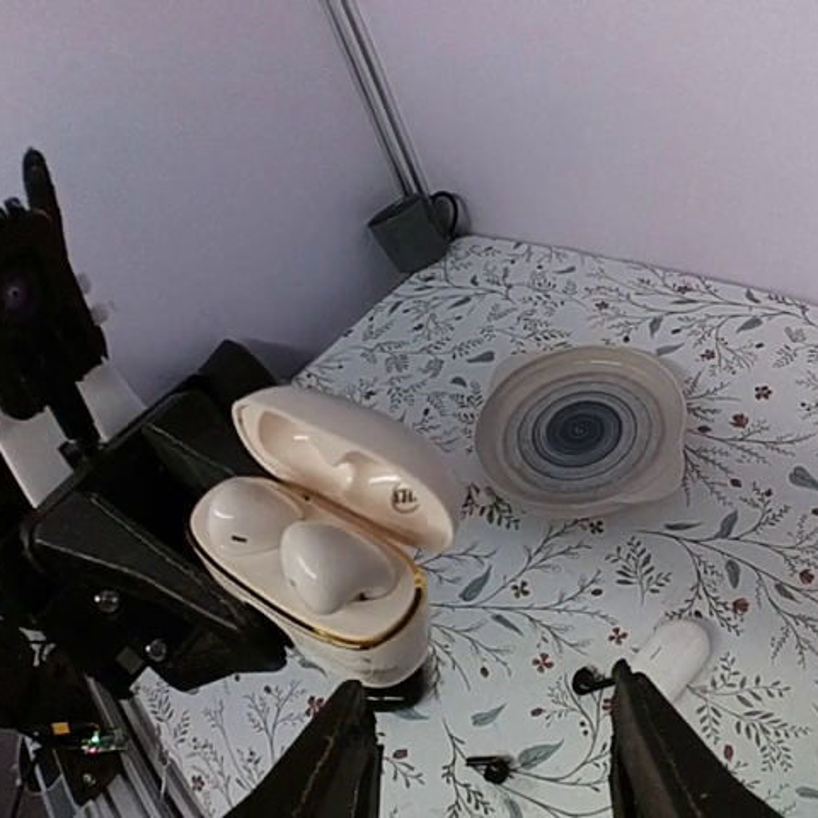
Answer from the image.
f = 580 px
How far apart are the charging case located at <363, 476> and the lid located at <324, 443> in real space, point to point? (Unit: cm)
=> Approx. 1.0 cm.
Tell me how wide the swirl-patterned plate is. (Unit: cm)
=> Approx. 17.9 cm.
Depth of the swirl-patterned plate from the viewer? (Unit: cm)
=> Approx. 49.3 cm.
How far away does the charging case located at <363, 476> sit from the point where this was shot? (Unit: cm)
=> Approx. 10.0 cm.
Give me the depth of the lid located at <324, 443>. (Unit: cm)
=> Approx. 10.2 cm.
